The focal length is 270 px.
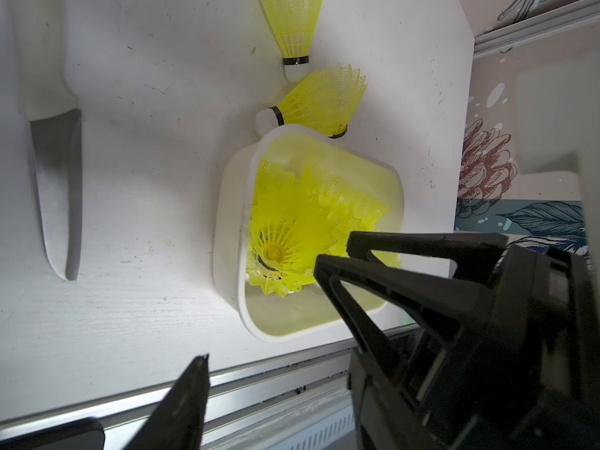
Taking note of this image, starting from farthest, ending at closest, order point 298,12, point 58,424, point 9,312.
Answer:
point 298,12 > point 58,424 > point 9,312

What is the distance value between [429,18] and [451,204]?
0.390m

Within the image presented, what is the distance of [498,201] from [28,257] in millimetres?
905

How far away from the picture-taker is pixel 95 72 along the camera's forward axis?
0.529ft

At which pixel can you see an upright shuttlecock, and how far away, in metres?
(273, 254), 0.244 metres

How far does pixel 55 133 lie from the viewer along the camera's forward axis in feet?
0.492

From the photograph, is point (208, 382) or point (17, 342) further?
point (17, 342)

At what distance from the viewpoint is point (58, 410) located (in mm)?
165

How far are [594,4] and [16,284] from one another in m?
1.092

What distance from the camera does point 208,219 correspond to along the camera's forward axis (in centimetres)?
22.7

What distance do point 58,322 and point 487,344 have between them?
0.740 ft

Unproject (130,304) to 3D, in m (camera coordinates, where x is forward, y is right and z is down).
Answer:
(0.189, -0.125, 0.054)

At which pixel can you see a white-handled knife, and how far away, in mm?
[54, 168], 151 mm

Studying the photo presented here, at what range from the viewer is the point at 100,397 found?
181 mm

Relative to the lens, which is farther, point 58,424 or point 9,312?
point 58,424

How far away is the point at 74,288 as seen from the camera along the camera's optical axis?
0.165 meters

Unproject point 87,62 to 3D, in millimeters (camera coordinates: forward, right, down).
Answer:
(158, -136, -97)

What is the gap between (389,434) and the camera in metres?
0.071

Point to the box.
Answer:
(227,229)

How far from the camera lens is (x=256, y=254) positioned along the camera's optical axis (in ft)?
0.775
